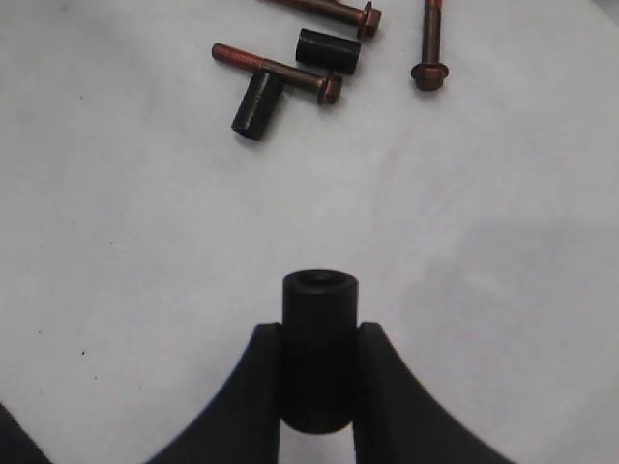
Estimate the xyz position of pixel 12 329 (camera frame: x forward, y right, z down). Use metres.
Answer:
(0.245, -0.155, 0.059)

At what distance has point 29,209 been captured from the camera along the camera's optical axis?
0.251 metres

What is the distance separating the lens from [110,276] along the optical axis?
0.821 feet

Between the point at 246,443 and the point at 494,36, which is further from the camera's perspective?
the point at 494,36

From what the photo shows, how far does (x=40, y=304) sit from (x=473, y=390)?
0.229 m

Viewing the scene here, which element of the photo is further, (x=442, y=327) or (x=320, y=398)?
(x=442, y=327)

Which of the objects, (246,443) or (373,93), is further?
(373,93)

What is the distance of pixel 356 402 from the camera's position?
99mm

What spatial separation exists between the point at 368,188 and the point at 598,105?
0.457 feet

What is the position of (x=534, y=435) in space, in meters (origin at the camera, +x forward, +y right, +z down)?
(0.253, 0.114, 0.117)

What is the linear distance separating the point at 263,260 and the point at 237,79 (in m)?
0.101

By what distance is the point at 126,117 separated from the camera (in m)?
0.259

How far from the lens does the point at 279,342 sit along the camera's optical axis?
106mm

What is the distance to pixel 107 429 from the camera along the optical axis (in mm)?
242

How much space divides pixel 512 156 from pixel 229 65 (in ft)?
0.539

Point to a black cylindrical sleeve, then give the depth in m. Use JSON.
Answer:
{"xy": [319, 301], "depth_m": 0.104}

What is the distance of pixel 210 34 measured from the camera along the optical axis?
26.6cm

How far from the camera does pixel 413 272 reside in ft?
0.848
